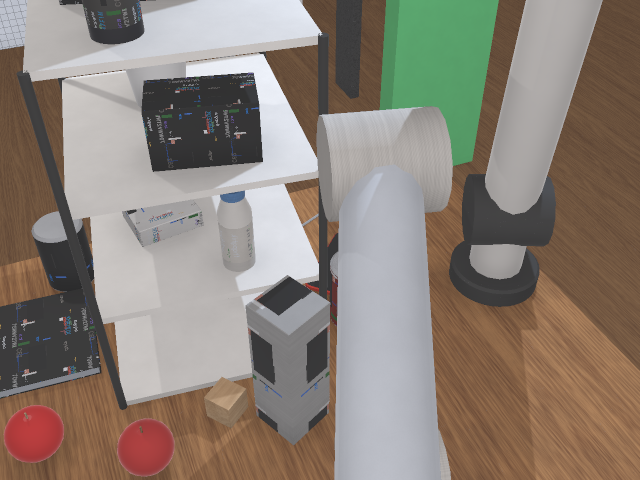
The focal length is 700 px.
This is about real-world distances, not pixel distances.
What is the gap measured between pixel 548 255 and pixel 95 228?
174.9cm

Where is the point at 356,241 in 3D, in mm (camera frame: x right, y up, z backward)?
(27, -1, -521)

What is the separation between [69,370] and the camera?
96.9 centimetres

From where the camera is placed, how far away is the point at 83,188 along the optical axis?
2.501 feet

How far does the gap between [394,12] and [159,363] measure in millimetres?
1618

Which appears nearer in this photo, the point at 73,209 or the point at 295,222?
the point at 73,209

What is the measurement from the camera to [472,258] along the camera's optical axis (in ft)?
3.58

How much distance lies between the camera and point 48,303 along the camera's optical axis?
1.07 metres

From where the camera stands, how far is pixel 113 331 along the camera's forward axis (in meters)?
1.04

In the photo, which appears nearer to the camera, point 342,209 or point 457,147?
point 342,209

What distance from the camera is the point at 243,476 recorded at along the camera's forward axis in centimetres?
86.2

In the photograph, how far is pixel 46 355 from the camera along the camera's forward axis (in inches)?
38.97

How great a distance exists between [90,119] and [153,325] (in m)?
0.33

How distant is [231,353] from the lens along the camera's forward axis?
99.9 centimetres

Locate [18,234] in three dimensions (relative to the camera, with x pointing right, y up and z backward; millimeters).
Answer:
(-1043, 19, -2434)

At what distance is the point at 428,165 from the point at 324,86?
204mm

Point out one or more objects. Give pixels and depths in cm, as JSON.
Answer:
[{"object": "block", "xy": [226, 402], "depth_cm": 89.8}, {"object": "can", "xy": [60, 252], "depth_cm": 104.9}]

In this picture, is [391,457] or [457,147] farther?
[457,147]
